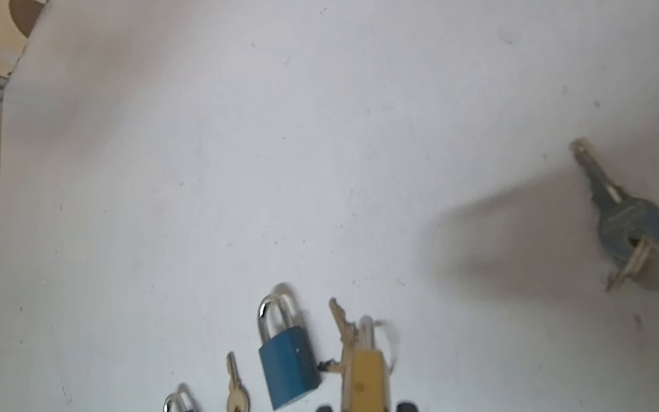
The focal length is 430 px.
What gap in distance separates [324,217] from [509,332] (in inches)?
3.35

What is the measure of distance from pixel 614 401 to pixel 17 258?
67.6 centimetres

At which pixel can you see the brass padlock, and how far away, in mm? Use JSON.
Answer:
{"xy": [366, 402], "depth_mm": 88}

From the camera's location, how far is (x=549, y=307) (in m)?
0.115

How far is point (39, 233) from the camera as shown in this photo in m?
0.517

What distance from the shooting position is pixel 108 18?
40.0 cm

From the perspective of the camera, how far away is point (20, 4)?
62.2cm

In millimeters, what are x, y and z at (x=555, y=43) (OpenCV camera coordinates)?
(65, -44, 116)

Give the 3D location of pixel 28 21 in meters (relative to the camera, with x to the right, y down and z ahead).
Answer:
(-0.428, -0.251, 0.652)

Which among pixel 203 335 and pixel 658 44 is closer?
pixel 658 44

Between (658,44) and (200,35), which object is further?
(200,35)

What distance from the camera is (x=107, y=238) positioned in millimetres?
364

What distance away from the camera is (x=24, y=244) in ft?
1.872

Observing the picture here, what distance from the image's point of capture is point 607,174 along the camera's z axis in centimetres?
10.5

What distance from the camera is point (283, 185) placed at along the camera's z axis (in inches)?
7.99

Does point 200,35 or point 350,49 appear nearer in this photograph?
point 350,49

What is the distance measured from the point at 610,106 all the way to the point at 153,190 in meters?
0.278

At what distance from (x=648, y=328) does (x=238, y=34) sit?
0.728ft
